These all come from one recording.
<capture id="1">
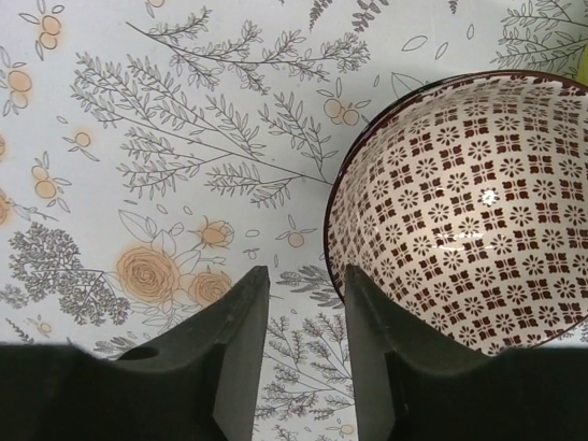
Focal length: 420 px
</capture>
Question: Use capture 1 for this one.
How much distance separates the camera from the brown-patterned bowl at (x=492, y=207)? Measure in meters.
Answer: 0.196 m

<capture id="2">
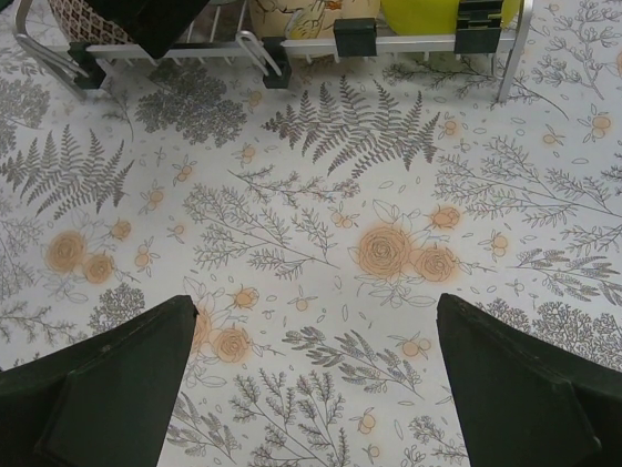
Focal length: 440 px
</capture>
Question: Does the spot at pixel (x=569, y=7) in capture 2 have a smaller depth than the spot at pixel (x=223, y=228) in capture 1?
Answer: no

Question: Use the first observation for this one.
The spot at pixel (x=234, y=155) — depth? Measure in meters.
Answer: 0.231 m

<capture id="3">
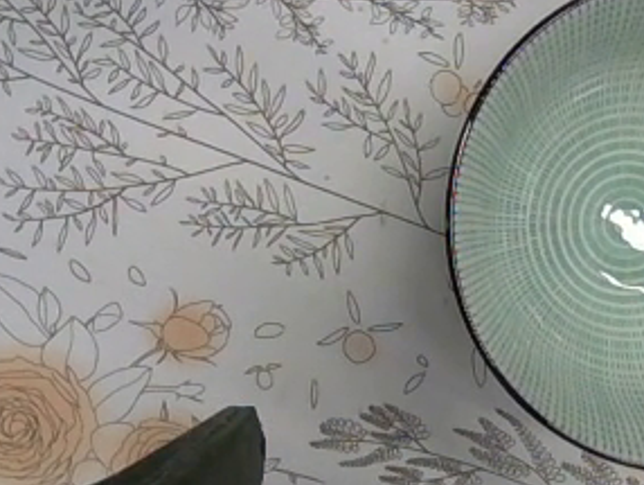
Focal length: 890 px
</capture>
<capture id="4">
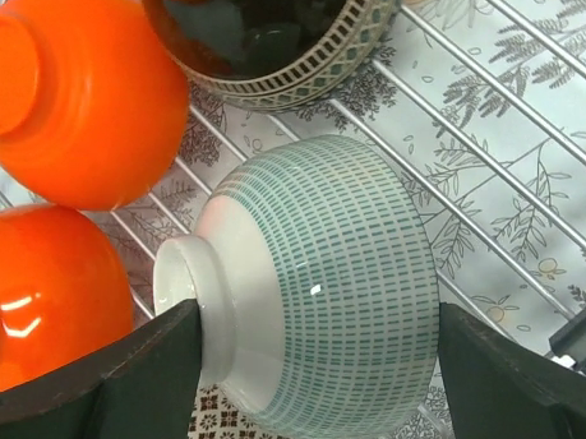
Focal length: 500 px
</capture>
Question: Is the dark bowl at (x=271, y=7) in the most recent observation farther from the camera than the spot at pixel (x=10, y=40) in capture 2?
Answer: no

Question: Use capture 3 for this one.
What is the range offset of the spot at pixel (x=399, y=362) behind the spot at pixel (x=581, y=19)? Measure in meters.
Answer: 0.068 m

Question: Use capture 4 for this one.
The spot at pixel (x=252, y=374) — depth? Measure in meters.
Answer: 0.141 m

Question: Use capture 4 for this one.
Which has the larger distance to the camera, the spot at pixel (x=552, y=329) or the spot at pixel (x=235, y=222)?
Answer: the spot at pixel (x=552, y=329)

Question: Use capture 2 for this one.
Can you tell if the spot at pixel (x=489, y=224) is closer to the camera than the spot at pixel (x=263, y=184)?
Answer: yes

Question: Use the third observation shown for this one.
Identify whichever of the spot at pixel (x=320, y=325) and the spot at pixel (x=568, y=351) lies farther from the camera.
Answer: the spot at pixel (x=320, y=325)

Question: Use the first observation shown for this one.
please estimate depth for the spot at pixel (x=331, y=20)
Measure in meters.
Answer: 0.201 m

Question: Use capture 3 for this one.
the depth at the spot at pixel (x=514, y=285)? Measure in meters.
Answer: 0.218 m

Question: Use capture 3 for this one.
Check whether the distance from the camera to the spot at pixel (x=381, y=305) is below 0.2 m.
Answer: no

